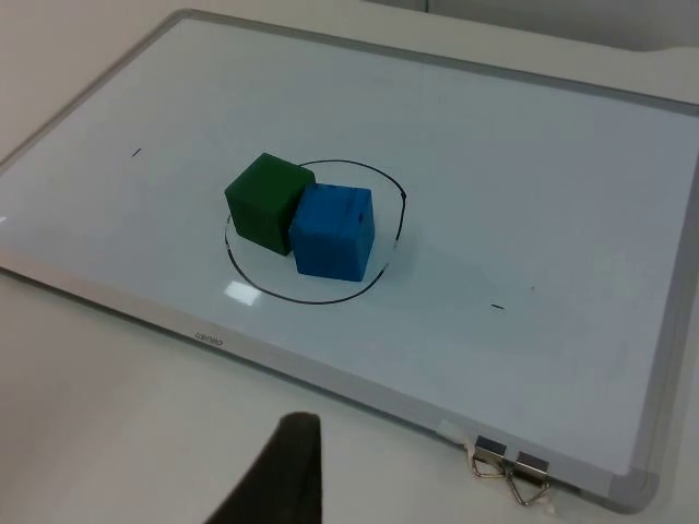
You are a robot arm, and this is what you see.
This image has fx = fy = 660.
1. is the green cube thinner than 0.1 meters across
Answer yes or no.
Yes
